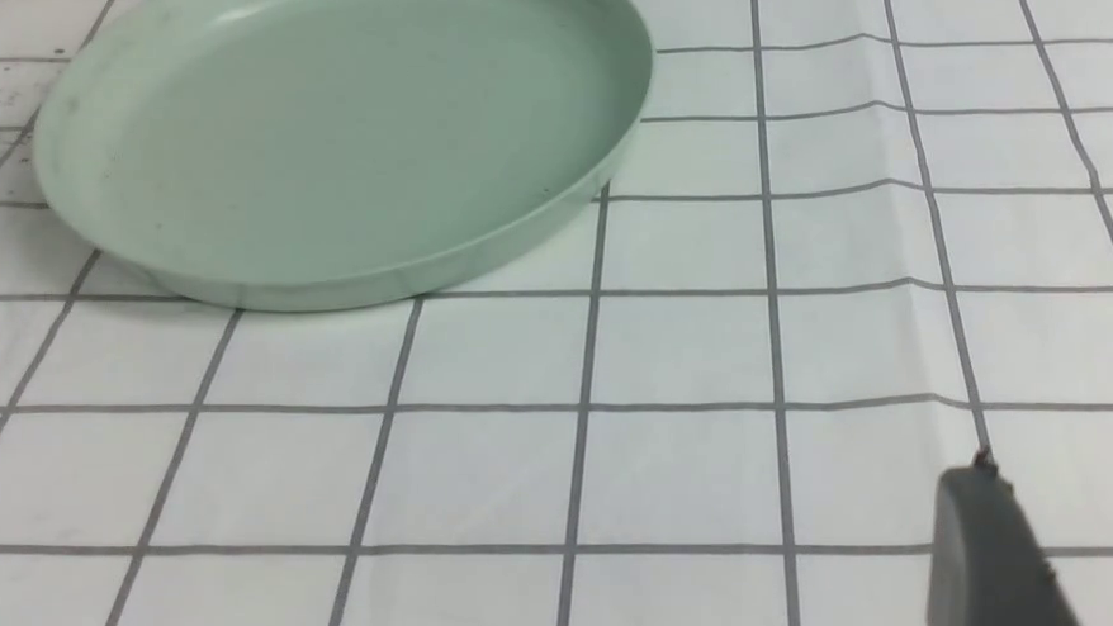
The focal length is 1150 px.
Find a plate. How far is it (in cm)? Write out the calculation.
Position in the image: (340, 122)
Opposite edges: (42, 187), (652, 54)
Span in pixels = √((652 − 42)² + (187 − 54)²) = 624 px
Real span ≈ 18.5 cm
Depth = focal length × real span / span in pixels = 1150 × 18.5 / 624 = 34.1 cm
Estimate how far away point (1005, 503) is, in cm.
10.2
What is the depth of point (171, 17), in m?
0.40
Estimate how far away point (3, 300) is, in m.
0.32
